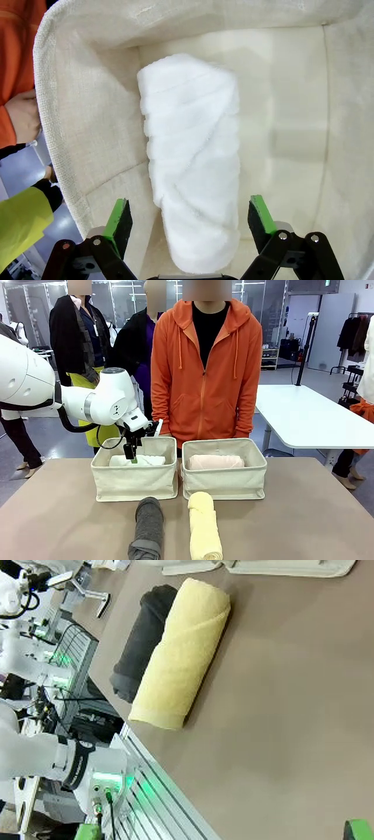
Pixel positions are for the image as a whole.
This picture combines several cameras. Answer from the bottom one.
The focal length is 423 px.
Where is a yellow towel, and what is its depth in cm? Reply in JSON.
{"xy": [181, 652], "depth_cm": 56.5}
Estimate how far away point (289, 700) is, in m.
0.447
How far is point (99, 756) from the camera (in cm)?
105.0
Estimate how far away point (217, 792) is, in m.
0.502
